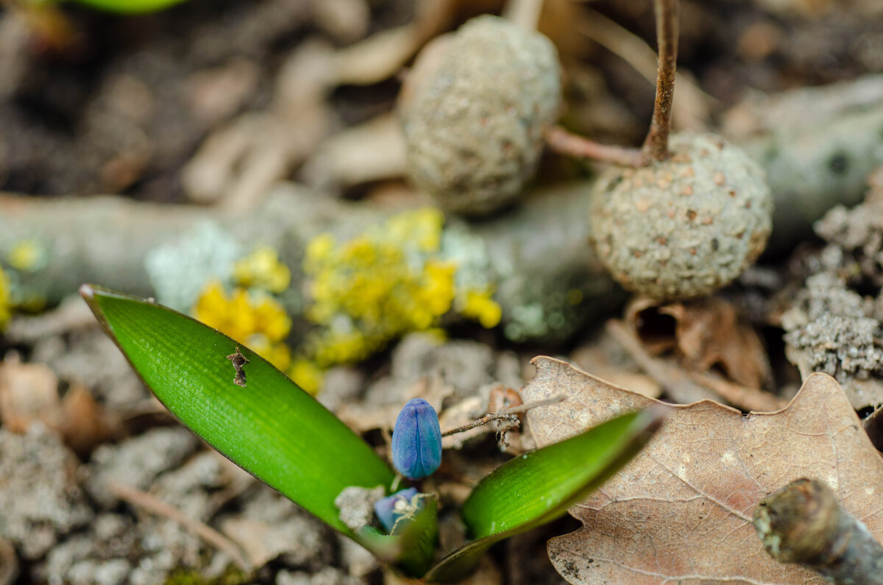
What depth does the camera see the surface at <164, 192> at (centimeters)? Roughly is fine.
13
Need depth of the brown twig located at <182, 520> from the camera. [centimeters] Roughly is fine.
8
How far off is the dead leaf fragment located at <706, 338> from whoever took this picture (centimeters)? Roughly is fine.
8
